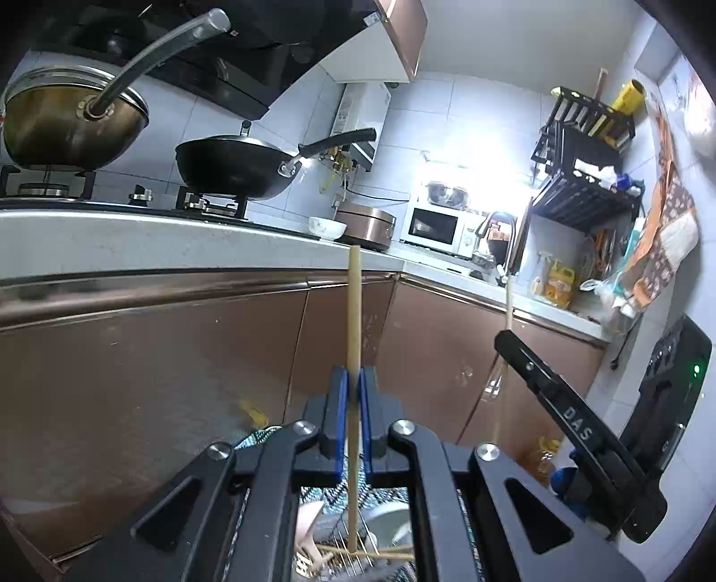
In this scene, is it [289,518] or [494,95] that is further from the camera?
[494,95]

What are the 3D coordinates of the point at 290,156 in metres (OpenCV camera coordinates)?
(-0.131, -0.300, 0.504)

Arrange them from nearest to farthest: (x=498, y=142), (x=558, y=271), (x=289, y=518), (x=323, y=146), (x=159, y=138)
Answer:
1. (x=289, y=518)
2. (x=323, y=146)
3. (x=159, y=138)
4. (x=558, y=271)
5. (x=498, y=142)

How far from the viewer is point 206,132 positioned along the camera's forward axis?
2.169 ft

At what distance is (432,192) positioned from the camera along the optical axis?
55.88 inches

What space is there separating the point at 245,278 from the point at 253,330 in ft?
0.263

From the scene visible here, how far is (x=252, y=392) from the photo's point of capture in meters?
0.396

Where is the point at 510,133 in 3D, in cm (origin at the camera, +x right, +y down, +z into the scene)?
(93.3, -100.1, 121.2)

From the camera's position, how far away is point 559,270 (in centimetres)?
114.1

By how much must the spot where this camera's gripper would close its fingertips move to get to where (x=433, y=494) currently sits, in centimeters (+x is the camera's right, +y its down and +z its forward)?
(2.0, 1.3, -7.7)

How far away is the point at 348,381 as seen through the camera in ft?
0.384

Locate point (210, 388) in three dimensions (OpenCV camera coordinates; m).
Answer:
(-0.183, 0.111, 0.307)

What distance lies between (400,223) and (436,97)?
0.912 m

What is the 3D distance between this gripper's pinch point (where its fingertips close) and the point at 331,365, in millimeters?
557

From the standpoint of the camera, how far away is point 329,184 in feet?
4.558

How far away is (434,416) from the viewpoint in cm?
99.9

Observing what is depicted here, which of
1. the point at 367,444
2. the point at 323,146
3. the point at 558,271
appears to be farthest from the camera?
the point at 558,271

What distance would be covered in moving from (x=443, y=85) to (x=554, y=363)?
1.733 m

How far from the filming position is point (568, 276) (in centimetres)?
111.0

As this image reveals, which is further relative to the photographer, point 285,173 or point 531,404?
point 531,404

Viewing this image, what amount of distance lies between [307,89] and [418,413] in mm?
1496

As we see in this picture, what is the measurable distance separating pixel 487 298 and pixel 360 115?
1055mm

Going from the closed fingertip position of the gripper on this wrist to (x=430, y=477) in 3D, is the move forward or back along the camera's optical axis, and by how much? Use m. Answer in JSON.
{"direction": "back", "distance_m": 0.071}

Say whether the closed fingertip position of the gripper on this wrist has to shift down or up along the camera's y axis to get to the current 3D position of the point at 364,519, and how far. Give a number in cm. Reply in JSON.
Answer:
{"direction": "down", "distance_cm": 15.7}

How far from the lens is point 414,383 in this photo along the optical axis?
1020 mm

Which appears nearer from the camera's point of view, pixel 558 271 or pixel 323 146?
pixel 323 146

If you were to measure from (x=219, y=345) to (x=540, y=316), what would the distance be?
0.968 meters
